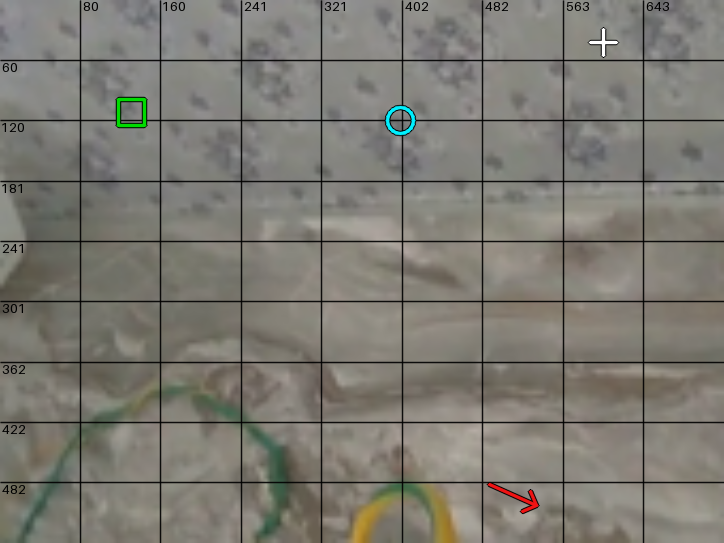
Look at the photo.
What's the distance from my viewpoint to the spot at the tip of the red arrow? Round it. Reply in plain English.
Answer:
The camera is separated from the spot at the tip of the red arrow by 49 cm.
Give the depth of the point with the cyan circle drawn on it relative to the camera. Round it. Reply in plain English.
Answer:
The photo places the point with the cyan circle drawn on it at a depth of 63 cm.
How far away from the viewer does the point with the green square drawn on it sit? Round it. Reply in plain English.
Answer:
The photo places the point with the green square drawn on it at a depth of 70 cm.
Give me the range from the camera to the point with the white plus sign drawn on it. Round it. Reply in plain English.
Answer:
The distance between the lens and the point with the white plus sign drawn on it is 54 cm.
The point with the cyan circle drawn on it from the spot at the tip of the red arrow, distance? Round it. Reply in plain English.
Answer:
As the crow flies, the point with the cyan circle drawn on it to the spot at the tip of the red arrow is 25 cm.
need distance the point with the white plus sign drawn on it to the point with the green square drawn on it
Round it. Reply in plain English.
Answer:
In the real scene, the point with the white plus sign drawn on it and the point with the green square drawn on it are separated by 31 cm, point to point.
